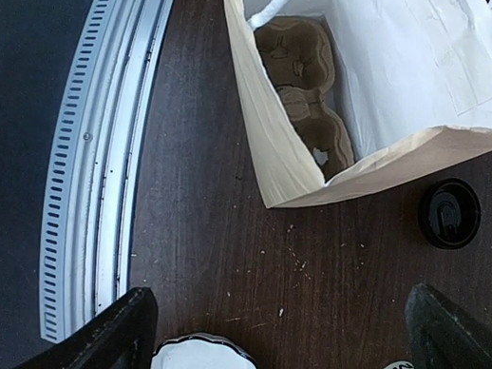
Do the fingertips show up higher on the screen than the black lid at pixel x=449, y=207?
No.

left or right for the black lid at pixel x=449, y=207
That's right.

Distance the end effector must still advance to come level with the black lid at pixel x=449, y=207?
Estimated 24.2 centimetres.

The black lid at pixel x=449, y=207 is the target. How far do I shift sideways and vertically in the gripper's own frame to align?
The gripper should go 22.2 centimetres to the right and 14.3 centimetres down.

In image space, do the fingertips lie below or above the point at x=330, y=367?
The fingertips appear above the point at x=330, y=367 in the picture.

